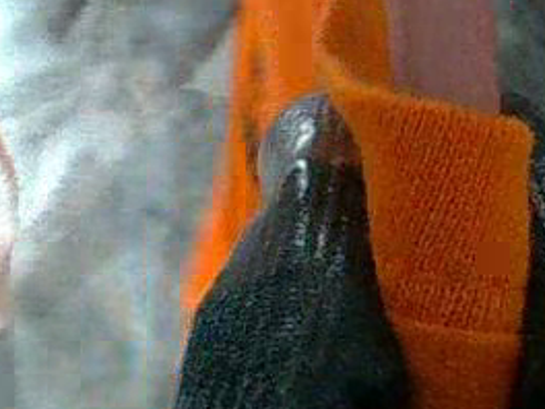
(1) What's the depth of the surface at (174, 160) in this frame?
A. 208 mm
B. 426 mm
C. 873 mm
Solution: C
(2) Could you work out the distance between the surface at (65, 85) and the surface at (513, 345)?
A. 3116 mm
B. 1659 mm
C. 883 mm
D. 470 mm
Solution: C
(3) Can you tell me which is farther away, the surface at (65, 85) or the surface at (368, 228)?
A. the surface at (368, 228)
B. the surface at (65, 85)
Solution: B
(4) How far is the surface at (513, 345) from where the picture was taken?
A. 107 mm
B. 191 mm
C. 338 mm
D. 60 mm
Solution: D
